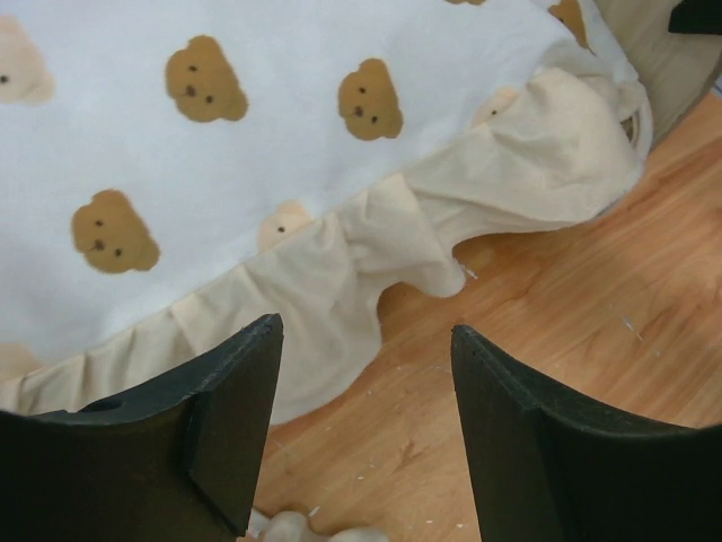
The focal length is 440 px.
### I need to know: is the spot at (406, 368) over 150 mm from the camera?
Yes

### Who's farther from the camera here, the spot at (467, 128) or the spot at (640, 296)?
The spot at (640, 296)

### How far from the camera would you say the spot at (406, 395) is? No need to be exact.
332 mm

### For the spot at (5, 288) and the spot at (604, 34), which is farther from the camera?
The spot at (604, 34)

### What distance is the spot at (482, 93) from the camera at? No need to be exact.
243 mm

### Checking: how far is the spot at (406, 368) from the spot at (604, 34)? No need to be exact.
258 mm

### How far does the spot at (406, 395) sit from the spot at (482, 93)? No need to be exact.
214 mm

